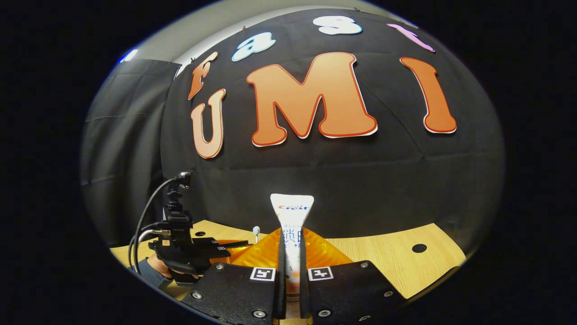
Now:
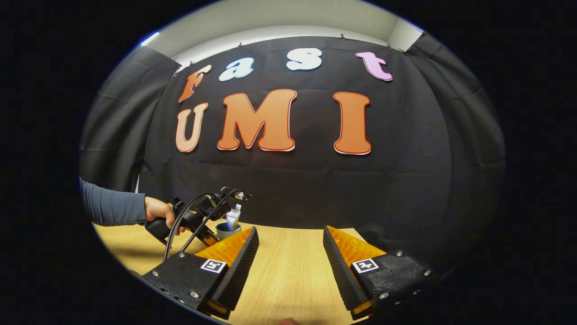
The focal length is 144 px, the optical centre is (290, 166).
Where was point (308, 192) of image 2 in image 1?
[399, 193]
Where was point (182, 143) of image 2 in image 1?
[203, 147]
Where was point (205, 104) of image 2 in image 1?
[222, 91]
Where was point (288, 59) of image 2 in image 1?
[318, 26]
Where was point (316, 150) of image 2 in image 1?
[406, 132]
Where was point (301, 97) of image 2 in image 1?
[362, 61]
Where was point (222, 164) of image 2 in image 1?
[265, 167]
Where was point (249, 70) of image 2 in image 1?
[271, 42]
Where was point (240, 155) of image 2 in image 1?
[292, 151]
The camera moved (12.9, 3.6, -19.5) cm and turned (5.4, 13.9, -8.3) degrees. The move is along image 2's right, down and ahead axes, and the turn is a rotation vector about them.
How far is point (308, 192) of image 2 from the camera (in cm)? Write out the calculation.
Match in image 1: (399, 193)
Lens distortion: too large to triangulate
Estimated depth ≈ 54.6 cm
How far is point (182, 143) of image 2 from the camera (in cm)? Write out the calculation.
Match in image 1: (203, 147)
Lens distortion: too large to triangulate
Estimated depth ≈ 64.0 cm
